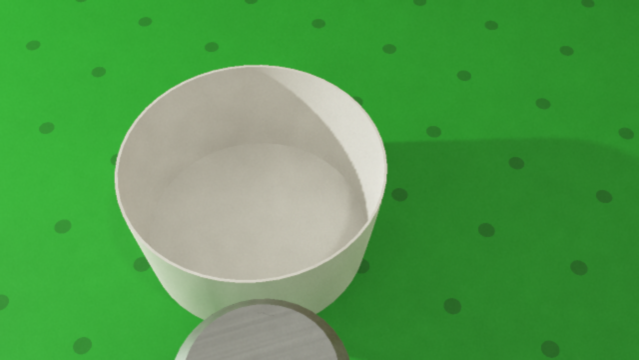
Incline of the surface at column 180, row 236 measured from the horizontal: 0°
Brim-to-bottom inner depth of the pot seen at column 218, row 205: 0.055 m
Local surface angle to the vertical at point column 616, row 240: 90°
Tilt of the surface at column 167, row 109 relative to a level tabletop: 85°
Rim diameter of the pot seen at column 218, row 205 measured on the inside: 0.123 m
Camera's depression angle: 54°
